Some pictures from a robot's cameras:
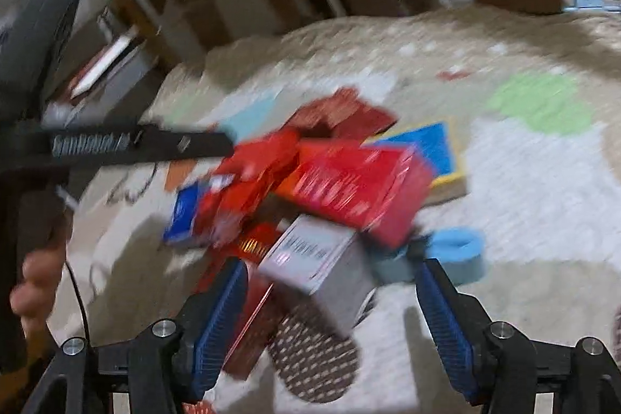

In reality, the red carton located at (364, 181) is 4.1 cm wide.
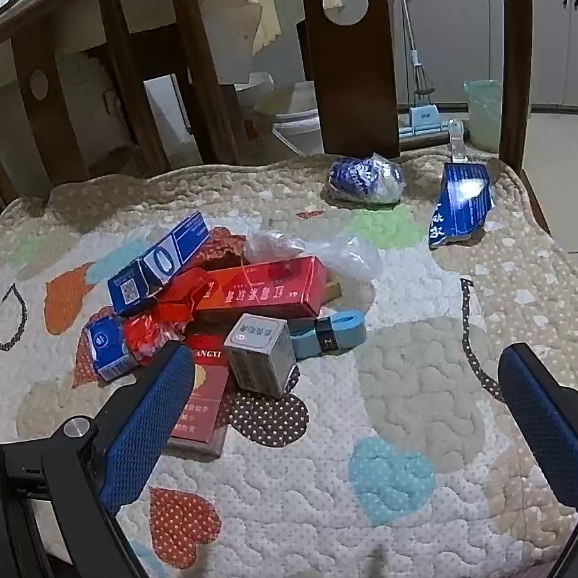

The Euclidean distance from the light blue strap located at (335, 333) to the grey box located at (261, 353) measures 6.0 cm.
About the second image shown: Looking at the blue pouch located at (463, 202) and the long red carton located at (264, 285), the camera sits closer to the long red carton.
